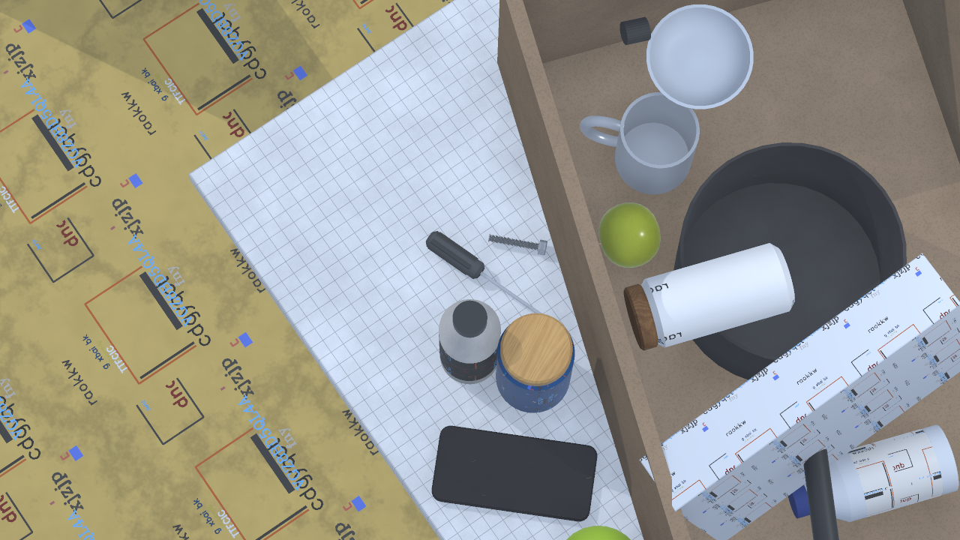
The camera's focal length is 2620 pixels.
<question>What distance is the spot at pixel <83, 271> from the camera at? Tell me briefly.</question>
<answer>I'd estimate 339 centimetres.</answer>
<question>Not the pixel distance, the real one: how far is the jar seen at <534, 363> from the cap seen at <635, 31>? Tell me briefly.</question>
<answer>I get 32 centimetres.</answer>
<question>How far does the camera sit from the jar seen at <534, 363>? Tell me briefly.</question>
<answer>The depth is 227 centimetres.</answer>
<question>Estimate the distance between the camera and the cap seen at <635, 31>. Tell me briefly.</question>
<answer>234 centimetres from the camera.</answer>
<question>I want to know how far the pot seen at <819, 247> is from the camera. Tell me briefly.</question>
<answer>The camera is 242 centimetres from the pot seen at <819, 247>.</answer>
<question>How long would a straight line from the mug seen at <650, 142> to the pot seen at <819, 247> be? Tell me briefly.</question>
<answer>Around 18 centimetres, point to point.</answer>
